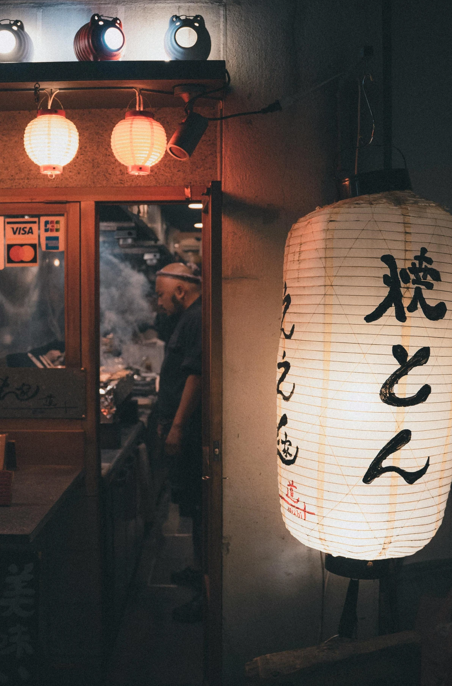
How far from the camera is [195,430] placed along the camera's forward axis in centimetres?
530

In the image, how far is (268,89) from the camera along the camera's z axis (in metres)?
3.69

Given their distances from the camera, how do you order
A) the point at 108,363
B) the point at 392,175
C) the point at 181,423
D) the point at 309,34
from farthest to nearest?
the point at 108,363, the point at 181,423, the point at 309,34, the point at 392,175

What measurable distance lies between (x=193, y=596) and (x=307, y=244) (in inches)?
169

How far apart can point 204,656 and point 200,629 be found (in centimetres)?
96

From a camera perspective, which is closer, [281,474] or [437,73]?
[281,474]

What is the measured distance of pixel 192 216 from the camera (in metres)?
10.7

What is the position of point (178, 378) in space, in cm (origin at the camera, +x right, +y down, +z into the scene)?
(-54, 40, 562)

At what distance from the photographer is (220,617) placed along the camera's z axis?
3750 millimetres

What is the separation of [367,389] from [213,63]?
92.4 inches

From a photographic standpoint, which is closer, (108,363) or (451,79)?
(451,79)

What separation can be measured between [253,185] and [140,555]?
15.5 feet

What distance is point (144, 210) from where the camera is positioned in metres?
7.60

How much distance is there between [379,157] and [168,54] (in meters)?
1.70

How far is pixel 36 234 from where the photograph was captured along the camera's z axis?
12.6ft

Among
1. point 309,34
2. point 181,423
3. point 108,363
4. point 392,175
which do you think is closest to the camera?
point 392,175

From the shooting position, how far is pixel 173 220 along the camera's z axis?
1087 cm

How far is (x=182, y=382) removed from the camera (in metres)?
5.61

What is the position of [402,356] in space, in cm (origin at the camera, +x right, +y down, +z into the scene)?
(90, 7, 256)

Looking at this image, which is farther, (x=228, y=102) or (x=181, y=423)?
(x=181, y=423)

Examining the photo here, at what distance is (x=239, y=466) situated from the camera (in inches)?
150

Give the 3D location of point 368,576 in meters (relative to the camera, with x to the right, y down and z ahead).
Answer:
(0.81, 1.32, 2.84)

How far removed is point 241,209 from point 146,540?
4.92m
